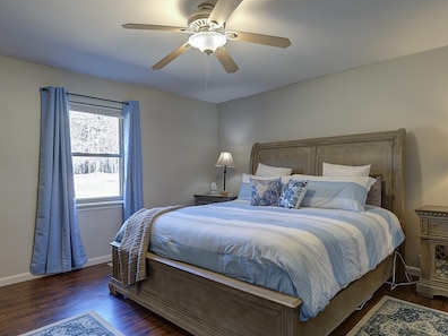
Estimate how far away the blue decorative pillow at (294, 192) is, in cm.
307.8
